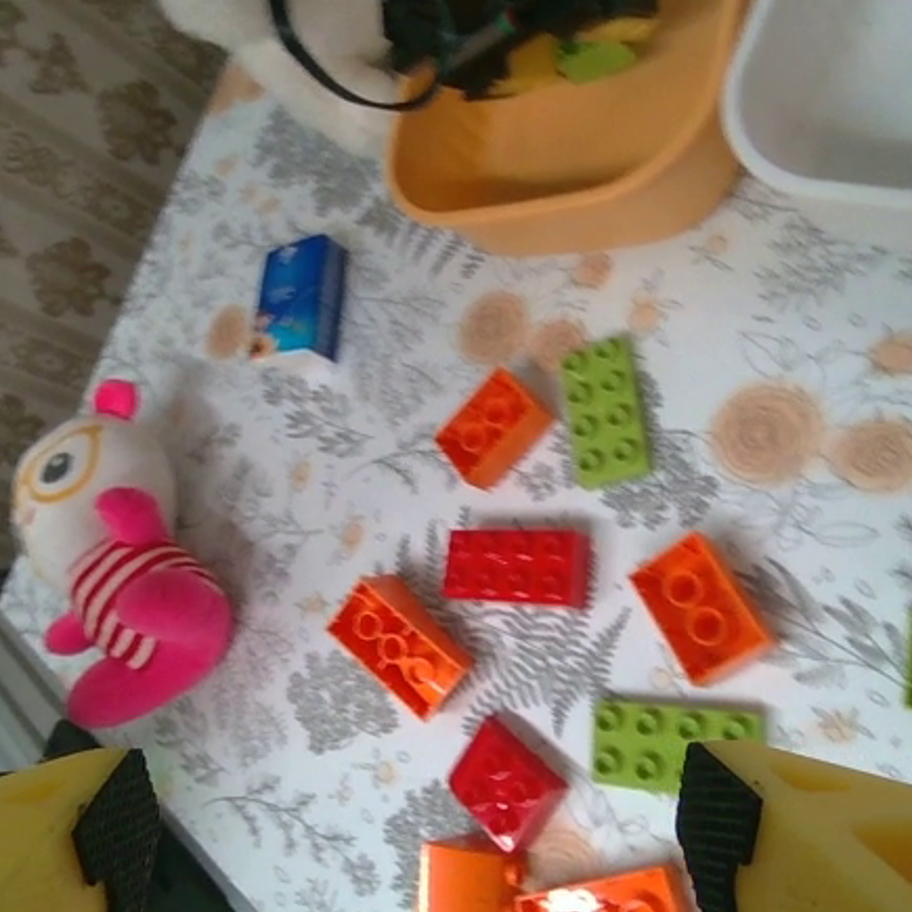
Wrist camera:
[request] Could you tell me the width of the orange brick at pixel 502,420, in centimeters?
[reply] 4.8 cm, roughly.
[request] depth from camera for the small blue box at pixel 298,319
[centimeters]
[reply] The small blue box at pixel 298,319 sits about 46.6 cm away.
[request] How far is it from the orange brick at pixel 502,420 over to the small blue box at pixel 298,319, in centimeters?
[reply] I get 15.5 cm.
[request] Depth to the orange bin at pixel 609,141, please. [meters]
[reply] The depth is 0.394 m.
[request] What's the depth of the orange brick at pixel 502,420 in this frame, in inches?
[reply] It's about 14.6 in away.
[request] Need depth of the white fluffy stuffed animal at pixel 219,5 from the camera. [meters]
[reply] It's 0.398 m away.
